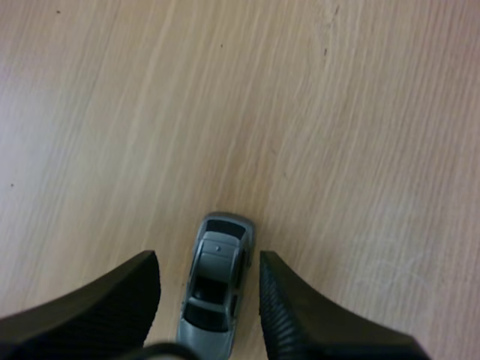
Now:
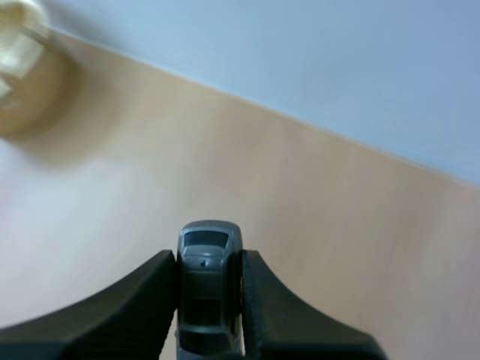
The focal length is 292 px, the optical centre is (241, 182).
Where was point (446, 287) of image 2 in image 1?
[333, 14]
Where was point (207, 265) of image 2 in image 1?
moved
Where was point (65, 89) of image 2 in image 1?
out of view
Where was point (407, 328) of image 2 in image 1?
[296, 75]
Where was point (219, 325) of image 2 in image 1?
moved
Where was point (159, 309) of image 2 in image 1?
on the gripper
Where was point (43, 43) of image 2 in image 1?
out of view
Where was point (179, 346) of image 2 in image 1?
on the gripper
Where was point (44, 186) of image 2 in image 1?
out of view
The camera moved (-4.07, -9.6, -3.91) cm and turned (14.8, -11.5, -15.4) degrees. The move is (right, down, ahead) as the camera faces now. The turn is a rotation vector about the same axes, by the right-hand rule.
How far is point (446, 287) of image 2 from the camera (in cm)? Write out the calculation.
Same point in image 1: (333, 14)
Lens distortion: small
Without the rotation = (333, 14) rotated by (-14.8, 11.5, 15.4) degrees = (422, 128)
Parallax in y = 128 - 287 = -159 px
Pixels from centre = 128 - 182 = -54 px
Depth = (focal length * move down - pixels from centre * move ahead) / parallax = (292 * (-9.6) - (-54) * (-3.91)) / (-159) = (-2803.2 - 211.14) / (-159) = -3014.34 / (-159) = 19.0 cm
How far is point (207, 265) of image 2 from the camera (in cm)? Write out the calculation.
Same point in image 1: it moved, so can't triangulate
Depth ≈ 10.5 cm
